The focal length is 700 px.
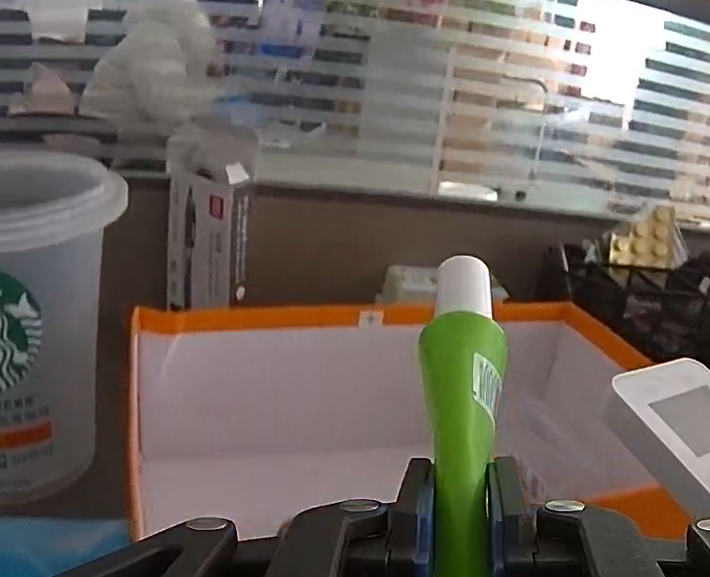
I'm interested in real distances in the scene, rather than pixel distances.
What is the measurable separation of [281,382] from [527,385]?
0.578 feet

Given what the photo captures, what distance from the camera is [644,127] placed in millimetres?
592

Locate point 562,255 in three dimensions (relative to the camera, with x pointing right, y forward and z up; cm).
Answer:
(16.8, 55.3, 2.8)

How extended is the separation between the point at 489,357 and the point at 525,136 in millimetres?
478

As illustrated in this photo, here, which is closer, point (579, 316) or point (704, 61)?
point (579, 316)

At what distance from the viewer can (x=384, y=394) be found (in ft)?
1.48

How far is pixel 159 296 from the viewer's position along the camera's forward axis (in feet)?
1.92

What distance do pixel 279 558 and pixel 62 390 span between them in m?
0.32

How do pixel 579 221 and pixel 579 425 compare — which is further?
pixel 579 221

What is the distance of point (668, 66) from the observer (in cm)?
57.3

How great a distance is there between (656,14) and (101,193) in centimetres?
48.7

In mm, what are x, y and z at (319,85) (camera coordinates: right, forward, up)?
(-32, 552, 164)

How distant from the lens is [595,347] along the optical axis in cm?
43.5

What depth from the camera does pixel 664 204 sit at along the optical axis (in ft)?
2.04

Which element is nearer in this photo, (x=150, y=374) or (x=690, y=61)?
(x=150, y=374)

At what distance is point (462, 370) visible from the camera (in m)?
0.14

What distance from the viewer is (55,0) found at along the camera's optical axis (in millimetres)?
500

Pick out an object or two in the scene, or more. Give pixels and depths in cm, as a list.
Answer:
- green tube (464, 397): 13.6 cm
